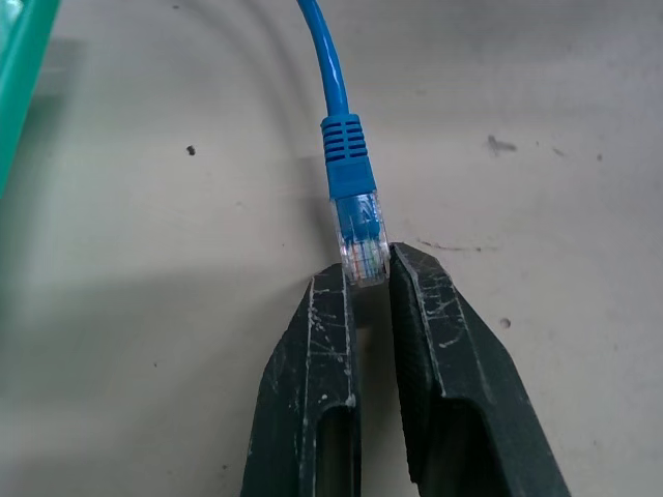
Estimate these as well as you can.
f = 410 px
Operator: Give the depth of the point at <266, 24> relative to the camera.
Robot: Around 13.8 centimeters
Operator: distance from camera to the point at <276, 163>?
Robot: Around 11.8 centimeters
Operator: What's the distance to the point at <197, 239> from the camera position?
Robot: Around 10.9 centimeters
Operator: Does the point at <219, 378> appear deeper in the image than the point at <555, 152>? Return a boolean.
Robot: False
